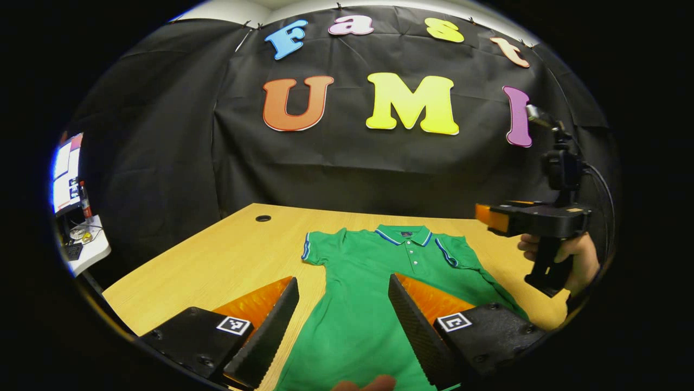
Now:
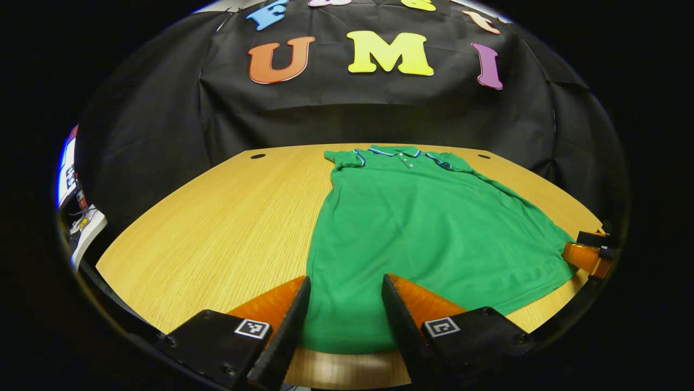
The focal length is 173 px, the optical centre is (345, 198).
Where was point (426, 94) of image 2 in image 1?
[448, 159]
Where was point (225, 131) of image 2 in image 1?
[237, 176]
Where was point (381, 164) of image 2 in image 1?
[383, 259]
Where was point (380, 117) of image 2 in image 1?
[395, 184]
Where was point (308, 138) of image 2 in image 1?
[318, 200]
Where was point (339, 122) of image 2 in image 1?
[352, 187]
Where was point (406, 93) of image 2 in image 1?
[426, 158]
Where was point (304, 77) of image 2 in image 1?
[319, 130]
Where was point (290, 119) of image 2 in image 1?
[302, 178]
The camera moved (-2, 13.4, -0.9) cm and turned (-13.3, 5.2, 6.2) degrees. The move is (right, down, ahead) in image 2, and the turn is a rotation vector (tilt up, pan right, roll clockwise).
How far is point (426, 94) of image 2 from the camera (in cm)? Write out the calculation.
Match in image 1: (448, 159)
Lens distortion: too large to triangulate
Depth by eye ≈ 48.0 cm
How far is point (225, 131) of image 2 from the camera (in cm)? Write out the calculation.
Match in image 1: (237, 176)
Lens distortion: too large to triangulate
Depth by eye ≈ 55.7 cm
